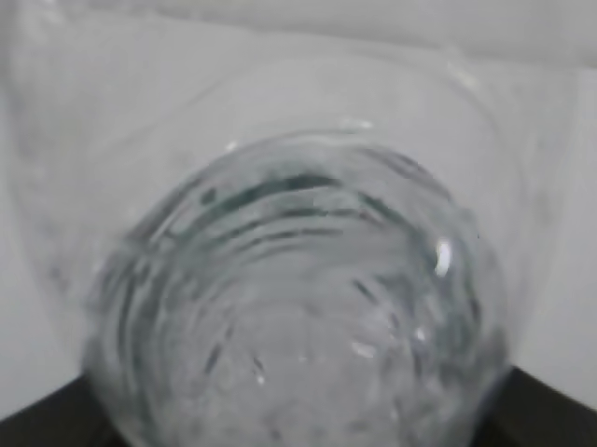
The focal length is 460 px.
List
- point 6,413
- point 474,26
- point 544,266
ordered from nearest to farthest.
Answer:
point 6,413, point 544,266, point 474,26

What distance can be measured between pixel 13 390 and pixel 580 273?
0.27m

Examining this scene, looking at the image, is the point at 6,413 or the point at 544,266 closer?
the point at 6,413

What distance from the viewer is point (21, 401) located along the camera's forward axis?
19.6 cm

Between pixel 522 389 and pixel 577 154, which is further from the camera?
pixel 577 154

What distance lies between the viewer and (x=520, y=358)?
0.20 m

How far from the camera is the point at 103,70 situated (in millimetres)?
319

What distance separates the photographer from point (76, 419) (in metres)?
0.07

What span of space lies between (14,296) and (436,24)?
0.34 metres

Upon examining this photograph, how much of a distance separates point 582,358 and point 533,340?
2.1cm

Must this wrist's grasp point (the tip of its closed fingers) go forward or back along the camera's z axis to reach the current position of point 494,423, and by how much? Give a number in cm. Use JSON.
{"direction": "back", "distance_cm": 5.8}

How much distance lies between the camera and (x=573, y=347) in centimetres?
20.6

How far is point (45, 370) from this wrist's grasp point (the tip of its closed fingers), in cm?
14.8

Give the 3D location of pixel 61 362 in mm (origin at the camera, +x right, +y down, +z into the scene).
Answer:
(-108, 70, 208)

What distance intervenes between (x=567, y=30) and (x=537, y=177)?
0.507 ft

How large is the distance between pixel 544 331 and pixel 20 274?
0.856 ft

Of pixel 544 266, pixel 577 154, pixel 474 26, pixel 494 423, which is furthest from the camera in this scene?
pixel 474 26

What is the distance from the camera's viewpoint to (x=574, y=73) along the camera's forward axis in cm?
36.3

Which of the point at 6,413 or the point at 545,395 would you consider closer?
the point at 545,395

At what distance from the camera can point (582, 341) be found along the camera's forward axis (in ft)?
0.68

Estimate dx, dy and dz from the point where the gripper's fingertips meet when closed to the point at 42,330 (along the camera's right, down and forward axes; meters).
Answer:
(-0.121, 0.033, 0.098)

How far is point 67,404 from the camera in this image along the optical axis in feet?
0.23

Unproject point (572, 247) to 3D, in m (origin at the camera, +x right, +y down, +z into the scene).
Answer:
(0.144, 0.021, 0.244)

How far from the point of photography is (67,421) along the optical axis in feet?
0.21

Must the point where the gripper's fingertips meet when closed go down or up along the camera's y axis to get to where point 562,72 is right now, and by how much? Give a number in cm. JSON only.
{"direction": "up", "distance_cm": 13.1}

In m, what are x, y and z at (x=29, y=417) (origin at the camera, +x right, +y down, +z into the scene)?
(-0.039, 0.031, 0.067)
